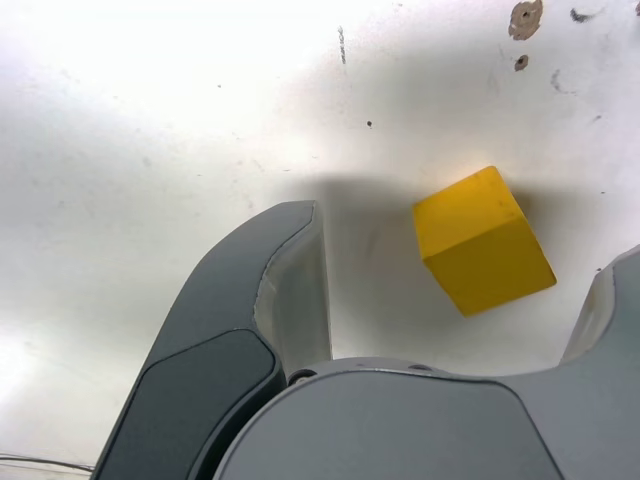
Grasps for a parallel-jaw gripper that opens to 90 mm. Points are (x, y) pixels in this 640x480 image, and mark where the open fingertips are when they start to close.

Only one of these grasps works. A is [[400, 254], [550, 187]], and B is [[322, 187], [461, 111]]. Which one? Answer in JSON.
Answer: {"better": "A", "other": "misses"}

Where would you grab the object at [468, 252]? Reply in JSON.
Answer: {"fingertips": [[412, 257], [546, 195]]}

